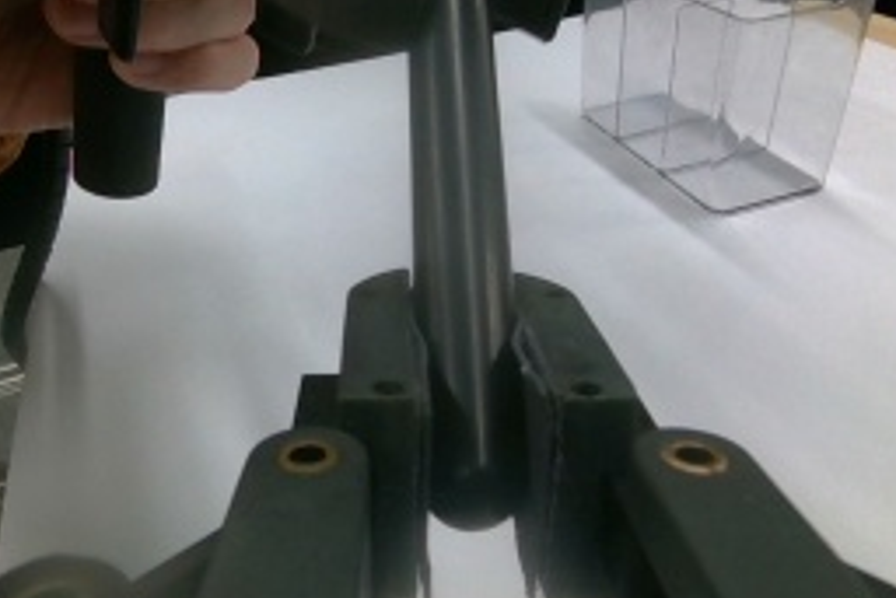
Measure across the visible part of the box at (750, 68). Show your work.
Physical size ≈ 12.8 cm
Edges: (584, 30), (847, 91)
Size in pixels = sqrt((847 - 584)^2 + (91 - 30)^2) = 270 px
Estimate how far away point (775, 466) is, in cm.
22.0
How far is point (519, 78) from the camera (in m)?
0.481
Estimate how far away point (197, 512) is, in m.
0.231
